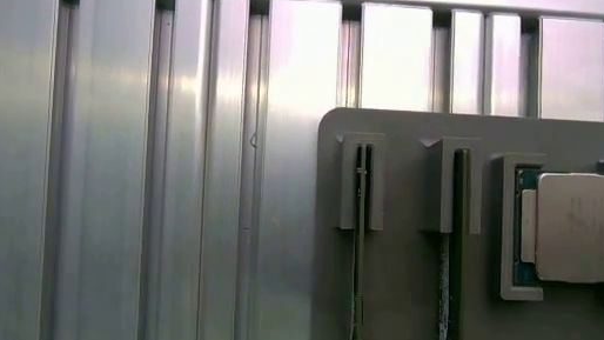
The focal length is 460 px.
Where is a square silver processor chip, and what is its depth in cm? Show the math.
Pixel: (583, 232)
Edges: (583, 174), (583, 282)
Span in pixels = 282 − 174 = 108 px
Actual span ≈ 4.2 cm
Distance from the camera = focal length × actual span / span in pixels = 460 × 4.2 / 108 = 17.9 cm
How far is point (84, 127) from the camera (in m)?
0.192
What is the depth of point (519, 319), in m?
0.190
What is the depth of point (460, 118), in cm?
19.5
